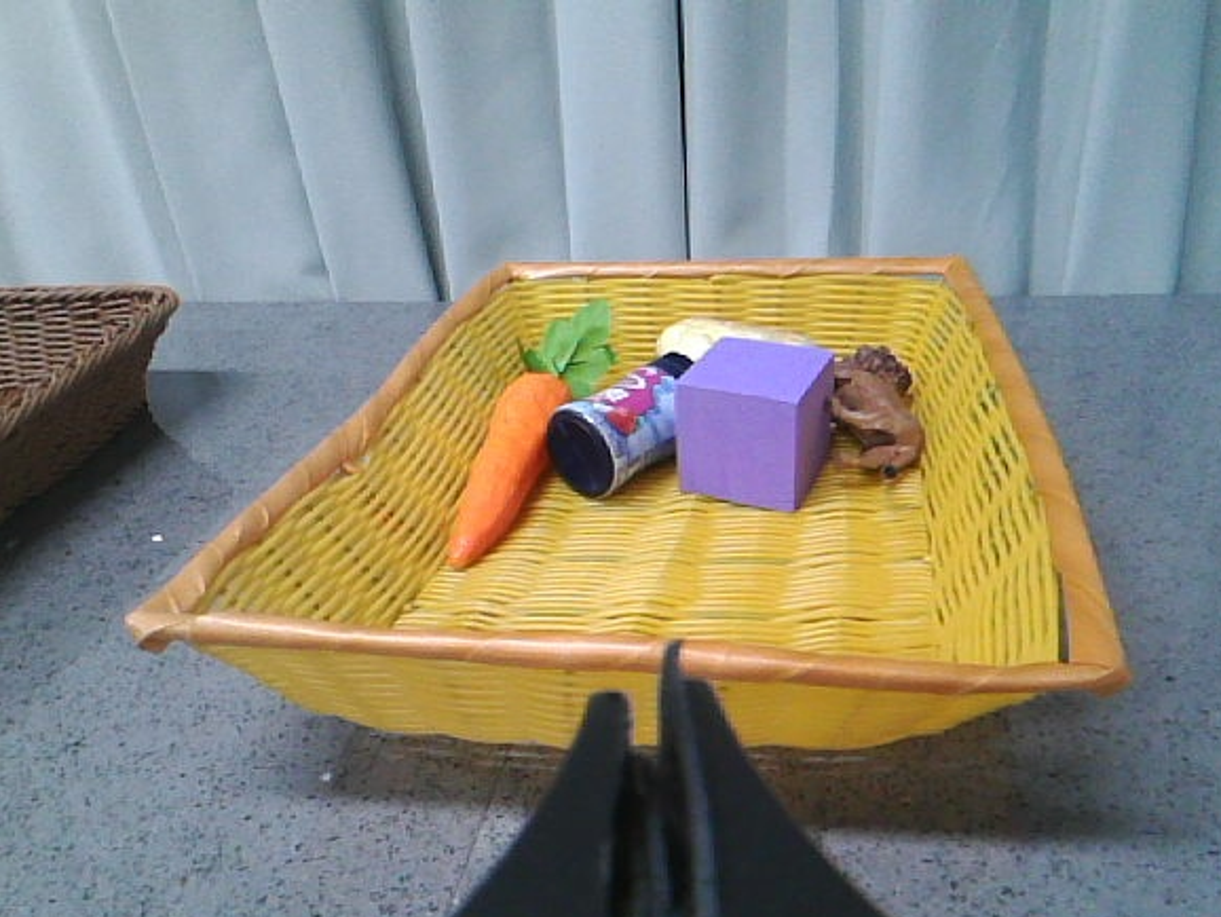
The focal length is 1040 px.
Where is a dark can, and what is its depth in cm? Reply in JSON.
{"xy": [613, 429], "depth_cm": 49.2}
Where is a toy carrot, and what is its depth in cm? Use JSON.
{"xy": [508, 453], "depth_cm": 49.8}
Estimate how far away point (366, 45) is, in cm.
71.4
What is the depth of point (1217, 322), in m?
0.677
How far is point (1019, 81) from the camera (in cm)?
67.5
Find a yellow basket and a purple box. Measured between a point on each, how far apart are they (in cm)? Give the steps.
Yellow basket: at (662, 558), depth ≈ 45.9 cm
Purple box: at (750, 419), depth ≈ 47.2 cm
Difference in the image plane ≈ 7.5 cm
Depth difference = 47.2 − 45.9 = 1.3 cm
Straight-line distance = √(difference in the image plane² + depth difference²) = √(7.5² + 1.3²) = 7.6 cm
